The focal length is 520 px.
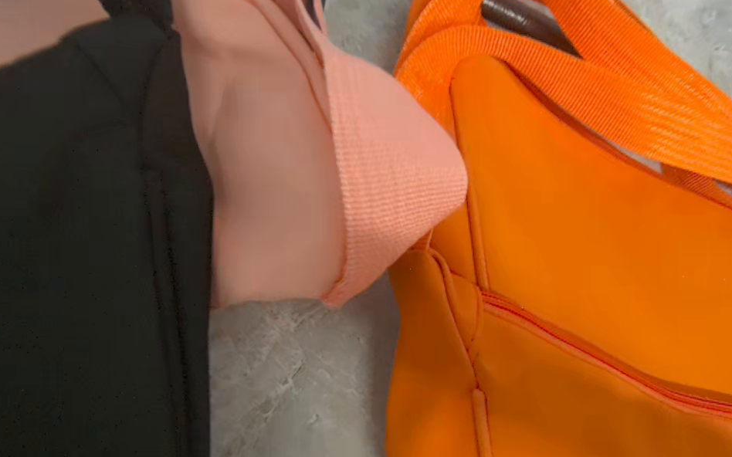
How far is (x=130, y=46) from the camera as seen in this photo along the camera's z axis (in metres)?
0.149

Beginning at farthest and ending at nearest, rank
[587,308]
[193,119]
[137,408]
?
[587,308], [193,119], [137,408]

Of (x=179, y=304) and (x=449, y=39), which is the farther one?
(x=449, y=39)

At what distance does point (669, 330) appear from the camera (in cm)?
22.1

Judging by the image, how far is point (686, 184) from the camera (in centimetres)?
25.1

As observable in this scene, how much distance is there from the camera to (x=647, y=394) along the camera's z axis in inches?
7.73

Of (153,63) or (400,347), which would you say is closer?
(153,63)

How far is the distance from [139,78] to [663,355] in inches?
8.76

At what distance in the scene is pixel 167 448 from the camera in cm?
13.2

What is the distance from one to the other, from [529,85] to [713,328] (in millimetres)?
144

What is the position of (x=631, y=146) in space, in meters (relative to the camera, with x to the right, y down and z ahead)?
(0.122, -0.035, 0.228)

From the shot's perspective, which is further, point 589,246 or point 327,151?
point 589,246

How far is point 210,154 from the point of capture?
0.156m

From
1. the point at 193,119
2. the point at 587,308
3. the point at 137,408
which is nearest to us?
the point at 137,408

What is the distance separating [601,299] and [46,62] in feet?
0.669

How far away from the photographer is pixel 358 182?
0.135 meters

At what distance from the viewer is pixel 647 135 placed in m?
0.222

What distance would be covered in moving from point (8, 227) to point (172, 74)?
52 millimetres

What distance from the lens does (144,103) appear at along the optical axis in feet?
0.480

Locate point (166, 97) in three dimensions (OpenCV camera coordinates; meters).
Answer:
(-0.050, -0.030, 0.148)

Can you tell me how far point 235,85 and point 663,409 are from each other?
19.7 centimetres

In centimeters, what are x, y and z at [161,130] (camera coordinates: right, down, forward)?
(-5.0, -2.2, 14.5)

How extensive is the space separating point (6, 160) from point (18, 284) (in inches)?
1.03
